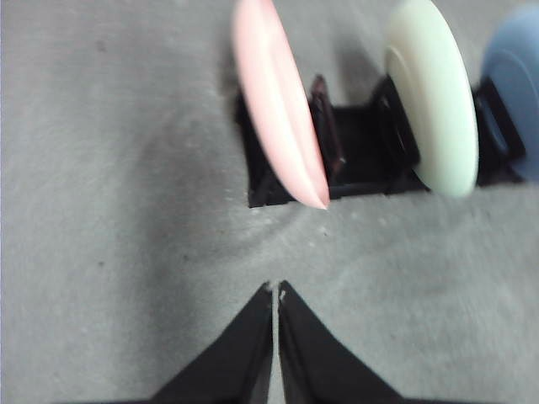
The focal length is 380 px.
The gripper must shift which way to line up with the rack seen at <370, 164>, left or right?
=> right
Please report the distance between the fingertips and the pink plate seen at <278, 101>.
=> 168 millimetres
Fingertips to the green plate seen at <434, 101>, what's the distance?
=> 244 millimetres
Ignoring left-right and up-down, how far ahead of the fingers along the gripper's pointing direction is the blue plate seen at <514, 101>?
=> 320 millimetres
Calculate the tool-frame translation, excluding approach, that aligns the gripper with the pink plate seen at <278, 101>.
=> right by 1 millimetre; up by 44 millimetres
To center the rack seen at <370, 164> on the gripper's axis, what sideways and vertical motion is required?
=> right by 109 millimetres and down by 43 millimetres
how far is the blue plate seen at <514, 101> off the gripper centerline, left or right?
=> right by 255 millimetres
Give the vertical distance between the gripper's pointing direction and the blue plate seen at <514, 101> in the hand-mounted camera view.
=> up by 28 millimetres
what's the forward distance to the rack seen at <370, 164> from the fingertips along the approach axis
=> 326 millimetres
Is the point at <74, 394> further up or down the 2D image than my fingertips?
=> down
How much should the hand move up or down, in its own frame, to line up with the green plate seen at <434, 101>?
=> up by 40 millimetres
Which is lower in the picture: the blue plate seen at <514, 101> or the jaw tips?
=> the jaw tips
